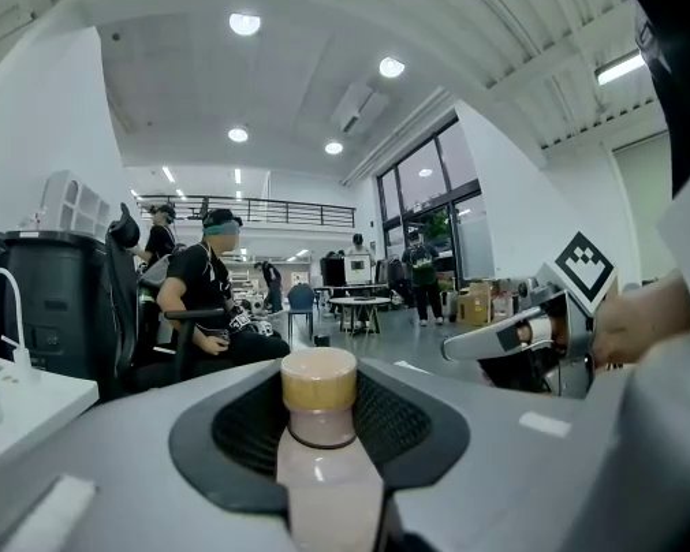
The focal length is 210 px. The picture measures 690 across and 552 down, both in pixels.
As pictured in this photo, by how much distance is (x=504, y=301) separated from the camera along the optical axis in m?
2.91

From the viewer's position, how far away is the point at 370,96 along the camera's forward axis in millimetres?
3801

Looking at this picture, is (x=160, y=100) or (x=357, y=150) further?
(x=357, y=150)

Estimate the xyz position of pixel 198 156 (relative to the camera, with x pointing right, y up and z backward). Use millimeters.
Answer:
(-4234, 3549, -4568)

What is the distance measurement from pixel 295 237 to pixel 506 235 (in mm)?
4991

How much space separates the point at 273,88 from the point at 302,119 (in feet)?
3.81

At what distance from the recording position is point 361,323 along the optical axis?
10.792ft

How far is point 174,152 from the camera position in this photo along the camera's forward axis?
4.12 metres

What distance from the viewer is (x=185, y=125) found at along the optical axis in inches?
138.97

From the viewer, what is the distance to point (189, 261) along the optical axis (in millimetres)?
761

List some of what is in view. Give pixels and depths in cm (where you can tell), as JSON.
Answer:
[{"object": "tan cap", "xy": [321, 381], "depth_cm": 8.8}, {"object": "bottle", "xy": [328, 507]}]

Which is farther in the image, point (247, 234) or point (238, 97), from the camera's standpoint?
point (247, 234)

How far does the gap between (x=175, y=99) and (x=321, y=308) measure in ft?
20.33

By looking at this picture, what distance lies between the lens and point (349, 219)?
21.421 feet

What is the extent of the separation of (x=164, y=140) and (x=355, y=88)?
524.4 centimetres

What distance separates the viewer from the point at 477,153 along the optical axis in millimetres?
3272

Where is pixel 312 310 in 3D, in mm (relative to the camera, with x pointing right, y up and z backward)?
(-454, -495, -2855)

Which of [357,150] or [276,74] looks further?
[357,150]
